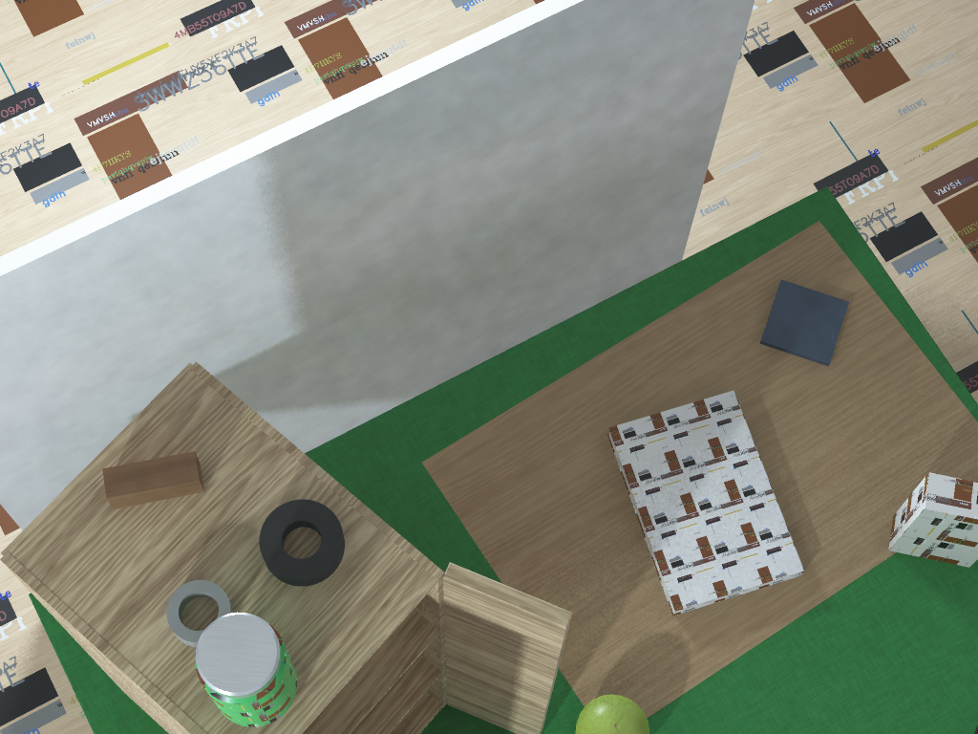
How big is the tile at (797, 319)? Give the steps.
True span ≈ 8.6 cm
Edge pixels: (771, 311), (839, 334)
Apparent span = √((839 - 771)² + (334 - 311)²) = 72 px
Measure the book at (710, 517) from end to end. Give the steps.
True span ≈ 23.1 cm
Edge pixels: (671, 409), (739, 595)
Apparent span = √((739 - 671)² + (595 - 409)²) = 198 px
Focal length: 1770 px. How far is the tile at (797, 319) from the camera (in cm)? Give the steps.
Distance = focal length · true span / apparent span = 1770 · 8.6 / 72 = 211.4 cm
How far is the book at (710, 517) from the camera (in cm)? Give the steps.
Distance = focal length · true span / apparent span = 1770 · 23.1 / 198 = 206.5 cm
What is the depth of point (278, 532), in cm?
143.6
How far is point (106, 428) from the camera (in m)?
2.300
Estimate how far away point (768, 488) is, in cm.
204.9
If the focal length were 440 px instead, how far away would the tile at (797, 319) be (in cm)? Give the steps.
Distance = focal length · true span / apparent span = 440 · 8.6 / 72 = 52.6 cm
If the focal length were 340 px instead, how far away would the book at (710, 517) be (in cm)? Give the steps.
Distance = focal length · true span / apparent span = 340 · 23.1 / 198 = 39.7 cm
